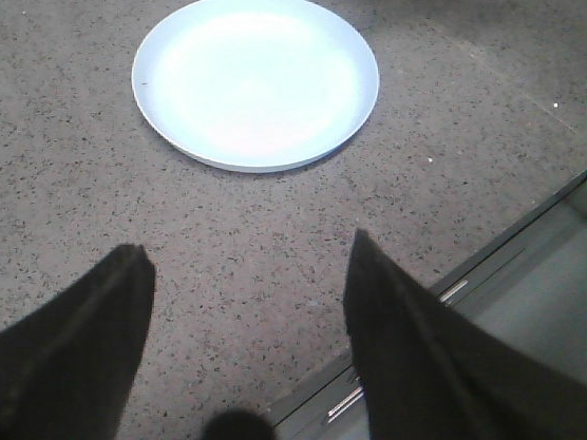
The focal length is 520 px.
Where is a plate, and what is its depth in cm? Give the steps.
Position in the image: (254, 81)
Endpoints: (132, 82), (378, 82)
Size in pixels = 378 - 132 = 246 px
Real size ≈ 18.2 cm
Distance = focal length × real size / size in pixels = 520 × 18.2 / 246 = 38.5 cm
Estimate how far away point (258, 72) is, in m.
0.409
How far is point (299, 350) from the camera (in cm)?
28.5
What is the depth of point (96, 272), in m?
0.099
